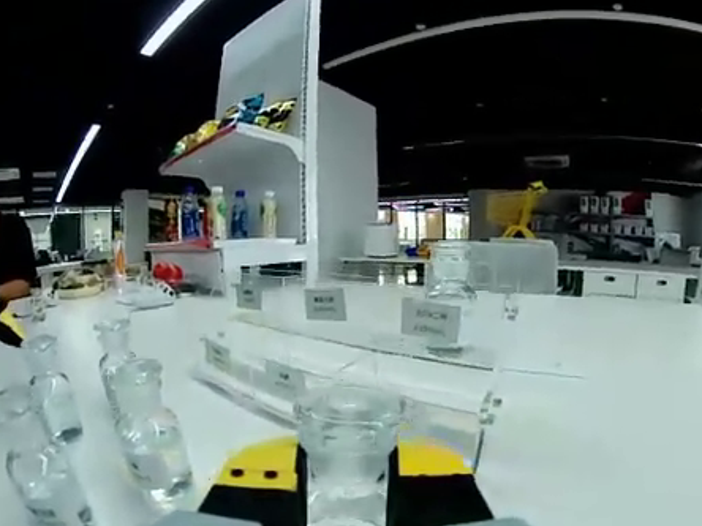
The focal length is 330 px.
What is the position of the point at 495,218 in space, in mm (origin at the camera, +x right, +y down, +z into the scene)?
(1134, -357, 2433)

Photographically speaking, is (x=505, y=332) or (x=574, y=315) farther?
(x=574, y=315)

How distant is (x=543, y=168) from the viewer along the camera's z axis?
4.760 metres

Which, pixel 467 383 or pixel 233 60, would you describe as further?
pixel 233 60

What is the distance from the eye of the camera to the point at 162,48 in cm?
198.4

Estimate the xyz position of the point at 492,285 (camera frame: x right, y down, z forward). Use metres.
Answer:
(0.461, 0.068, 1.017)

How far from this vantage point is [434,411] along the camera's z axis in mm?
207

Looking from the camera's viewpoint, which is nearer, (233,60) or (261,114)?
(261,114)

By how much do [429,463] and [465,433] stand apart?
5.54 inches

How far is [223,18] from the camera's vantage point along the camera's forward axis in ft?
6.810

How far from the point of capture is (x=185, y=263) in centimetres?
106.3

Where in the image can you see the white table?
[653,405]

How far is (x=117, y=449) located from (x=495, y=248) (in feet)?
3.543

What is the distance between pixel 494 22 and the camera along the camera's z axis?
199.8cm

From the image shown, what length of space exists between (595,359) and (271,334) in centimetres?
43.5

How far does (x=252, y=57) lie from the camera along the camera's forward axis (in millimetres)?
1358

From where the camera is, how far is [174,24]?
1720 mm

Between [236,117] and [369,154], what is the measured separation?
2756 millimetres
